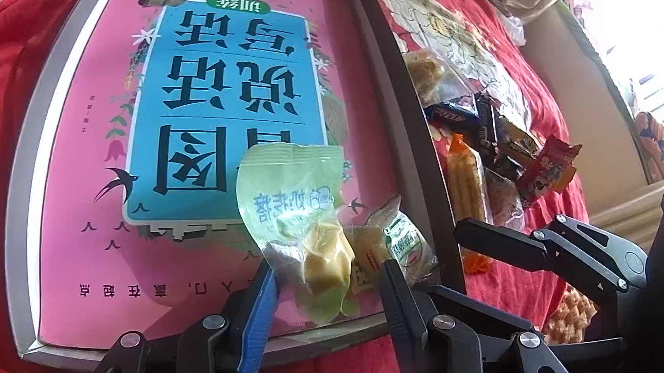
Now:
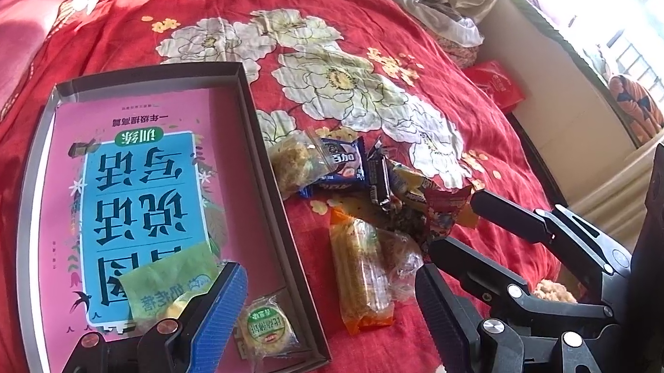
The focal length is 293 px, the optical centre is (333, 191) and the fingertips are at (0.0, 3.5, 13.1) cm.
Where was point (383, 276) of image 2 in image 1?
[491, 218]
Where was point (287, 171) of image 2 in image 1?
[422, 81]
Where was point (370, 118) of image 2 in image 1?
[468, 67]
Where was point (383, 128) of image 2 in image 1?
[480, 80]
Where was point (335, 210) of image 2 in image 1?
[457, 138]
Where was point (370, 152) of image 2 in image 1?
[476, 96]
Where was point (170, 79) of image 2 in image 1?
out of view
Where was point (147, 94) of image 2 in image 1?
out of view
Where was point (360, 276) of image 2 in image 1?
[481, 209]
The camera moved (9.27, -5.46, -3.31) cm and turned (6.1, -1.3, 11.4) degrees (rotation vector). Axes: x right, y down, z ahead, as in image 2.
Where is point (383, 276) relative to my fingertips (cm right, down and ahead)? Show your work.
In image 1: (491, 218)
Lens distortion: too large to triangulate
Estimated depth ≈ 22.9 cm
Right of the camera ≈ 4.1 cm
Down from the camera ≈ 7.0 cm
Offset = (right, down, depth) − fingertips = (4.1, 7.0, 22.9) − (0.0, 3.5, 13.1) = (4.1, 3.5, 9.8) cm
If I closed now, would that point be between the fingertips? no
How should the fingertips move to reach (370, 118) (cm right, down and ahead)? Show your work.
In image 1: (468, 67)
Lens distortion: too large to triangulate
Estimated depth ≈ 34.0 cm
Right of the camera ≈ 4.4 cm
Down from the camera ≈ -8.8 cm
Offset = (right, down, depth) − fingertips = (4.4, -8.8, 34.0) − (0.0, 3.5, 13.1) = (4.4, -12.3, 20.9) cm
If I closed now, would that point be between the fingertips? no
